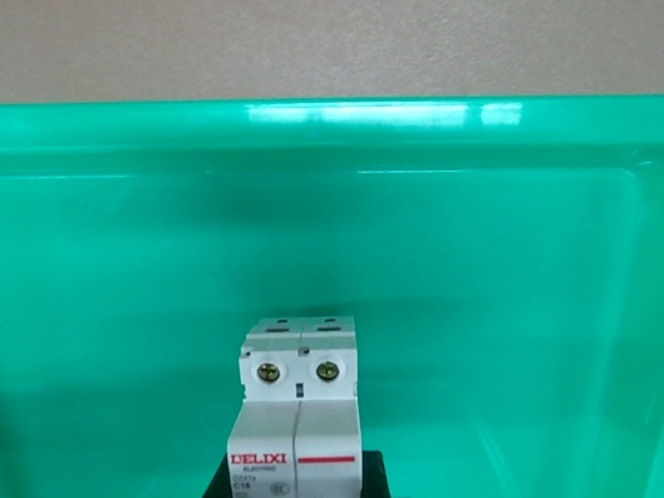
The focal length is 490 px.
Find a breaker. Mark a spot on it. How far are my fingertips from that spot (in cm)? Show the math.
Where the fingertips would meet: at (302, 477), depth ≈ 16.4 cm
Breaker: at (296, 435), depth ≈ 13.3 cm
Ahead = object depth - fingertip depth = 13.3 - 16.4 = -3.1 cm
Right of the fingertips ≈ 0.0 cm
Down from the fingertips ≈ -2.3 cm
Total distance = √(ahead² + right² + down²) = √((-3.1)² + 0.0² + (-2.3)²) = 3.9 cm
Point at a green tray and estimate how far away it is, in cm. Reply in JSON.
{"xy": [525, 254], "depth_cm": 19.1}
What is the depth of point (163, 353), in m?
0.208
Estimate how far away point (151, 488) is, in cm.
23.4
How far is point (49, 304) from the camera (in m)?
0.200
